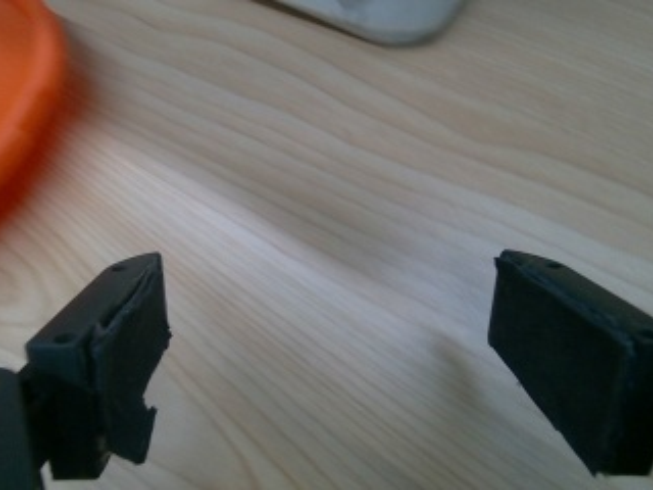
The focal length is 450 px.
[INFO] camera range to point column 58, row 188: 6 inches
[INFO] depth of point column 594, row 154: 6 inches
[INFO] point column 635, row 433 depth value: 3 inches
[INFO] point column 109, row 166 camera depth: 6 inches
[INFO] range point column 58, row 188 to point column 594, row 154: 7 inches
